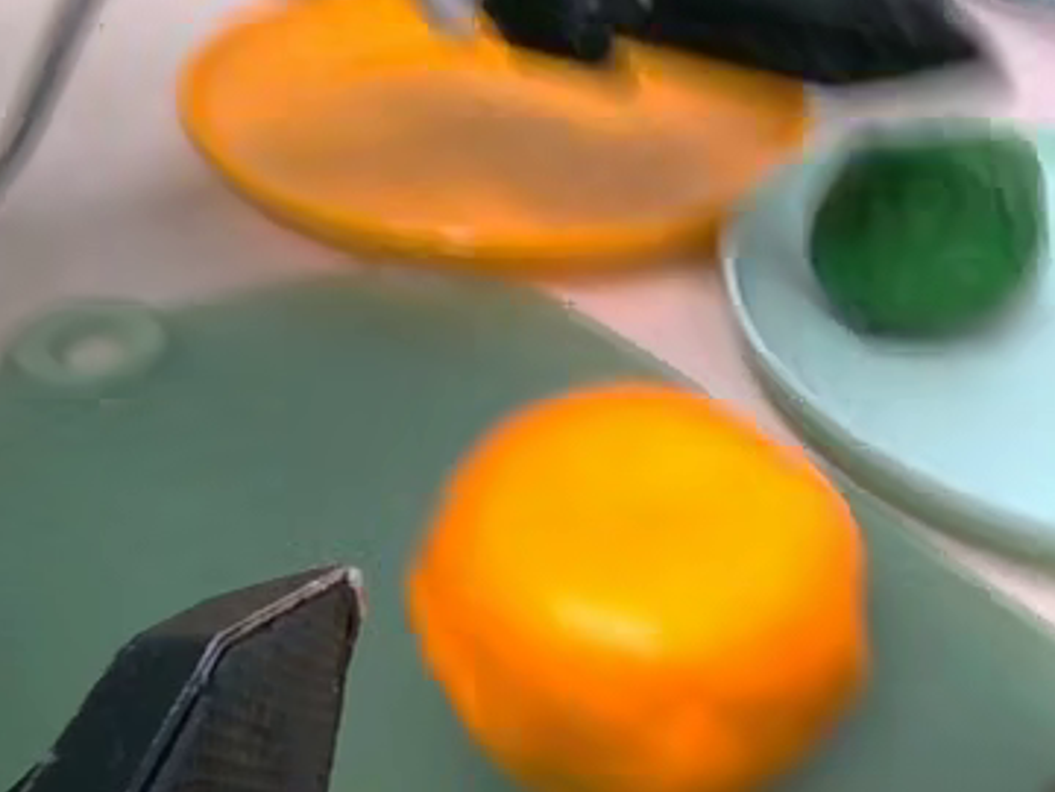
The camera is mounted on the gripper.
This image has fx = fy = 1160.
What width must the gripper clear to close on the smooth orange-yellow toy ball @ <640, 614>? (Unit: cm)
7.2 centimetres

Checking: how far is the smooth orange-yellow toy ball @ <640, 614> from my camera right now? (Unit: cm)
16.4 centimetres

